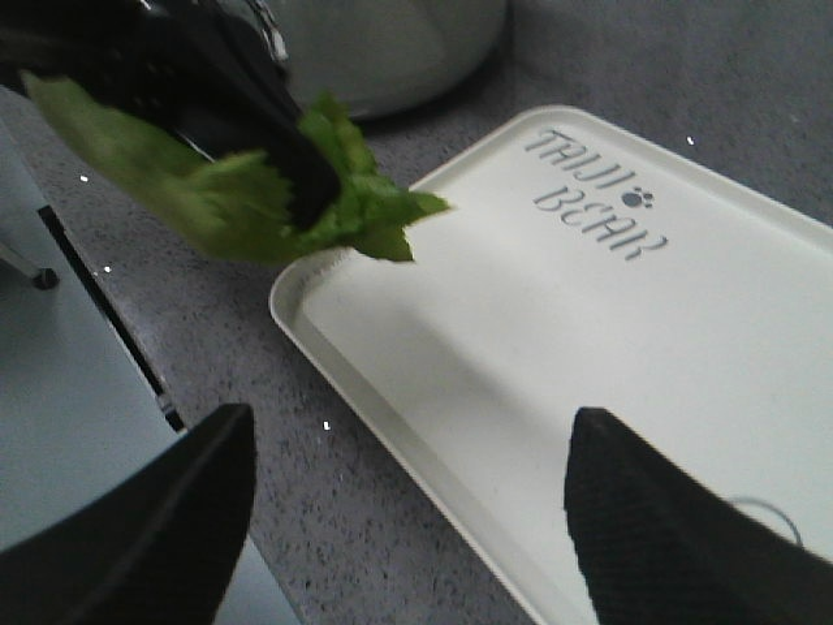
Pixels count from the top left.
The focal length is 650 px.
Q1. Which edge of the image, right or left, is the lettuce leaf at <224, 205> closer to than the gripper is?
A1. left

Q2. In a sideways sweep starting at the far left edge of the camera view, does the gripper line up with the lettuce leaf at <224, 205> after or before its current spot?
A2. before

